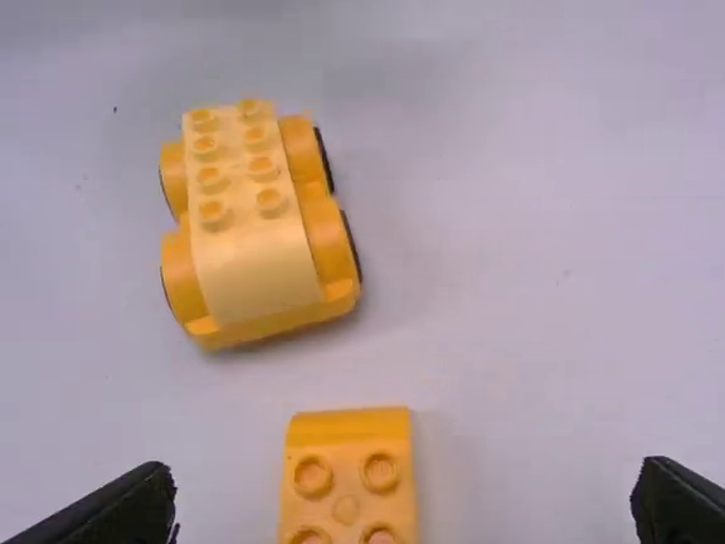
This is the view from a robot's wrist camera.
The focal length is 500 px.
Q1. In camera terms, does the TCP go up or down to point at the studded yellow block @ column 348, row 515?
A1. down

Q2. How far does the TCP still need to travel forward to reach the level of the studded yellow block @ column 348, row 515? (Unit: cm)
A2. 1.0

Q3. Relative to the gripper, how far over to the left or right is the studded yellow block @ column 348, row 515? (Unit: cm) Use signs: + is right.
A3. -1.4

